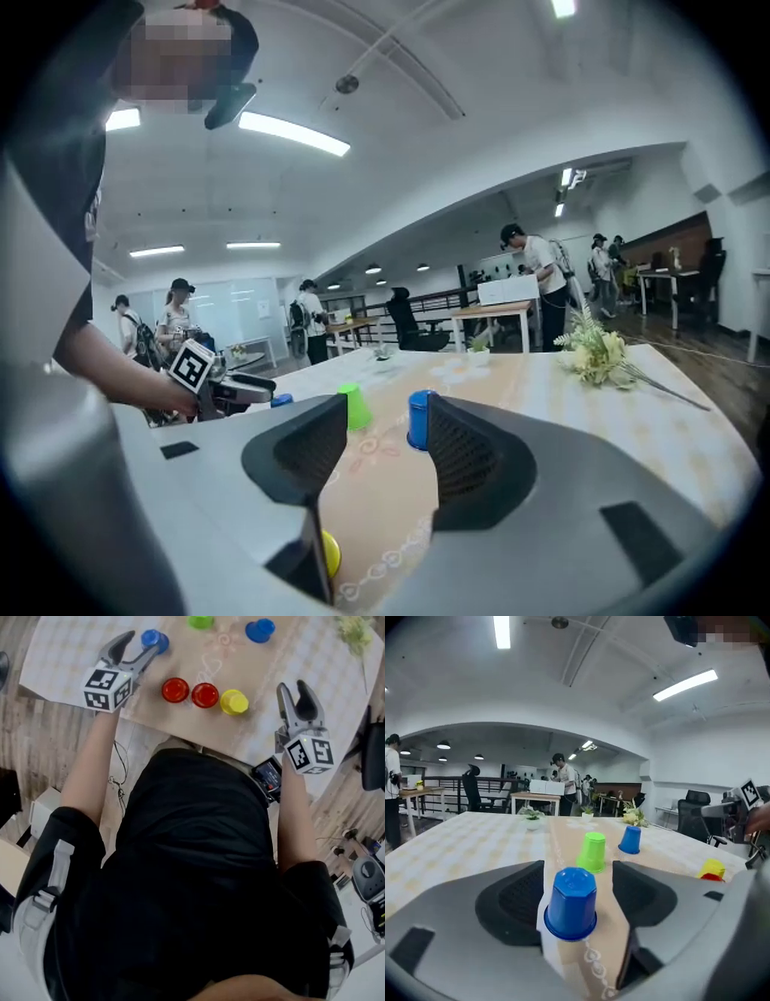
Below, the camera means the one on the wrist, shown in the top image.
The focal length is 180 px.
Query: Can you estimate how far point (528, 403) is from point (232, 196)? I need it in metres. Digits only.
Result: 4.86
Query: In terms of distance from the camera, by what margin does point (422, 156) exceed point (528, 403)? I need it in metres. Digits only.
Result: 2.09
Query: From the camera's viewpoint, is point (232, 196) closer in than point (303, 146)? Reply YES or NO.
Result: NO
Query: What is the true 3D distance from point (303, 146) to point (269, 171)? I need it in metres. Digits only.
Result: 0.85
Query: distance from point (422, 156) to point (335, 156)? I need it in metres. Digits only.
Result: 1.47
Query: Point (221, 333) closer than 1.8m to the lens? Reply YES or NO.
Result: NO
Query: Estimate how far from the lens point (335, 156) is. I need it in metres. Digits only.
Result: 2.57
